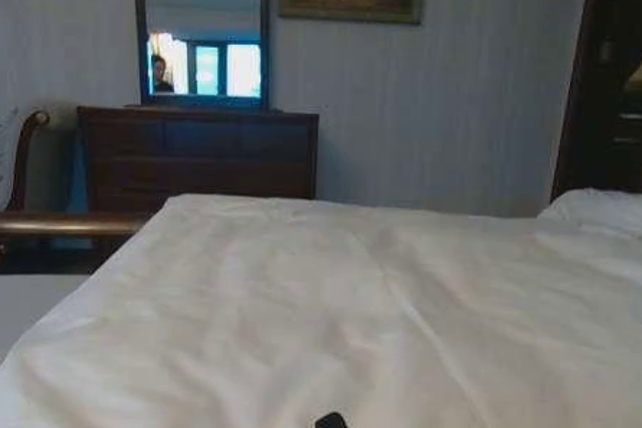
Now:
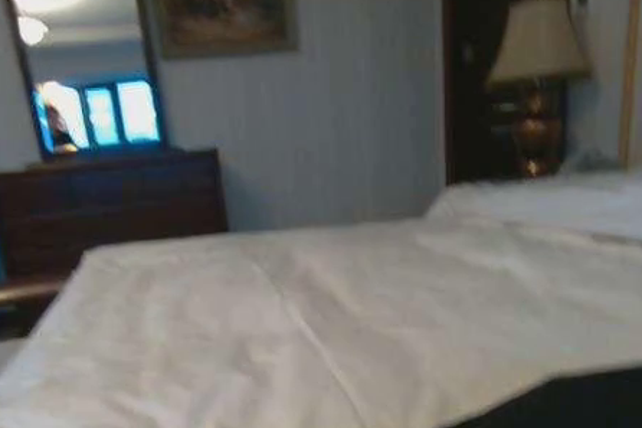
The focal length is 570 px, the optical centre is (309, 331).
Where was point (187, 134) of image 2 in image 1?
[290, 97]
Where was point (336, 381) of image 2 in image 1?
[456, 389]
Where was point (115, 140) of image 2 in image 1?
[216, 94]
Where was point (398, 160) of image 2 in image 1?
[504, 158]
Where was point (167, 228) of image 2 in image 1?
[253, 190]
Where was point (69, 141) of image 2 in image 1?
[171, 90]
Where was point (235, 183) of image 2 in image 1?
[329, 156]
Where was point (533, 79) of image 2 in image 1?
out of view
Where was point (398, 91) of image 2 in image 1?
[518, 83]
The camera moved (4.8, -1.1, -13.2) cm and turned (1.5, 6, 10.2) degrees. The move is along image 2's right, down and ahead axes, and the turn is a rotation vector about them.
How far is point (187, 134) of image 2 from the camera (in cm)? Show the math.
In image 1: (290, 97)
Lens distortion: small
With the camera's turn undone = (290, 97) rotated by (-1.5, -6, -10.2) degrees = (190, 124)
Shift in y = 124 - 134 = -10 px
Pixels from centre = 124 - 331 = -207 px
Depth = (focal length × move down - pixels from centre × move ahead) / shift = (570 × (-1.1) - (-207) × (-13.2)) / (-10) = (-627 - 2732.4) / (-10) = -3359.4 / (-10) = 335.9 cm
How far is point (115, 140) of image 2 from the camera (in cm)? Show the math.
In image 1: (216, 94)
Lens distortion: small
With the camera's turn undone = (216, 94) rotated by (-1.5, -6, -10.2) degrees = (115, 131)
Shift in y = 131 - 140 = -9 px, too small to triangulate
Depth by eye ≈ 321.8 cm
